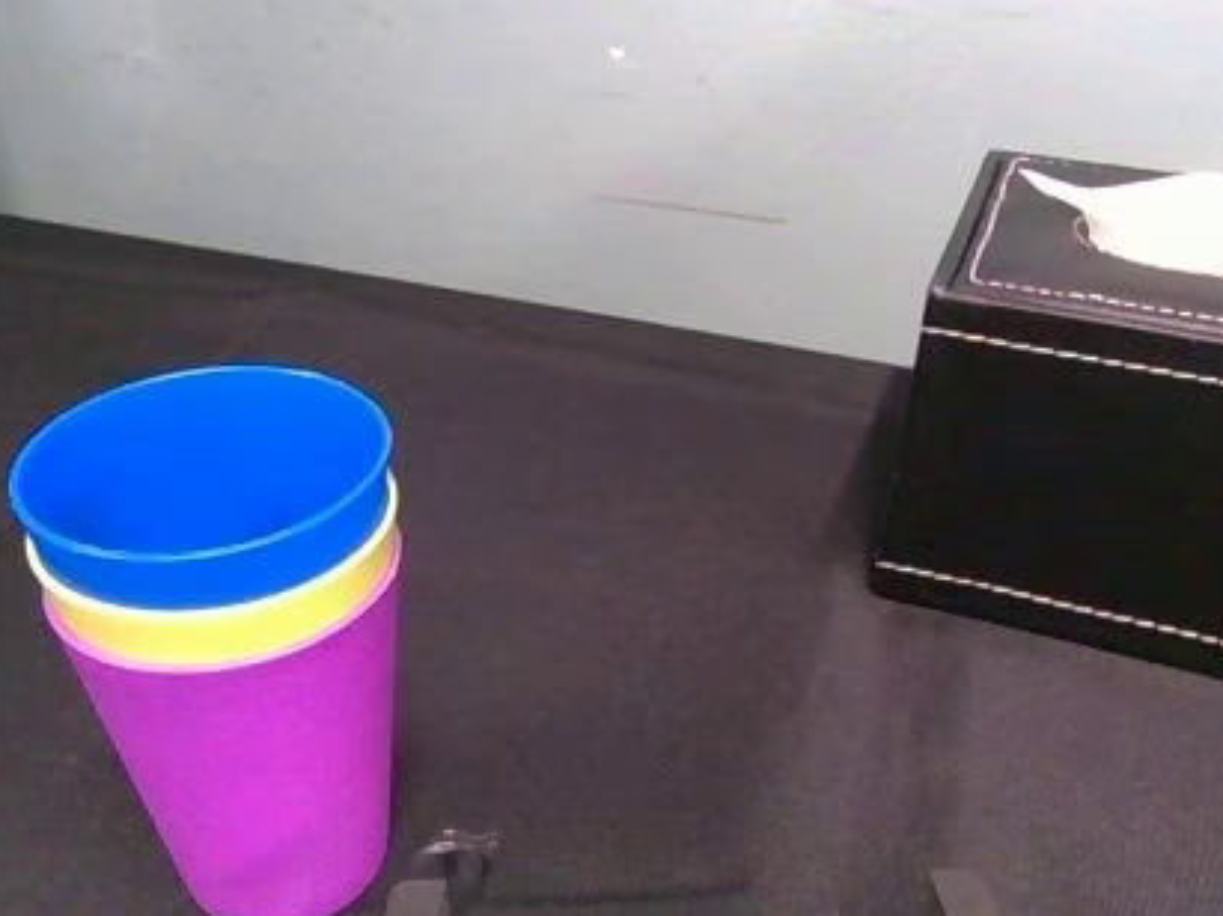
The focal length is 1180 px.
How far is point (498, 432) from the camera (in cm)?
41.4
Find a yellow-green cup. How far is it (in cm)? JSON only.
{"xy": [215, 637], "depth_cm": 18.6}
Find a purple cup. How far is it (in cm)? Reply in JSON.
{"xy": [254, 759], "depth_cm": 20.6}
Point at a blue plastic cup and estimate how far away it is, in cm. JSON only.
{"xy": [215, 483], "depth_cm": 22.8}
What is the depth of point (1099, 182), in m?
0.34
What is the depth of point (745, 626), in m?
0.33
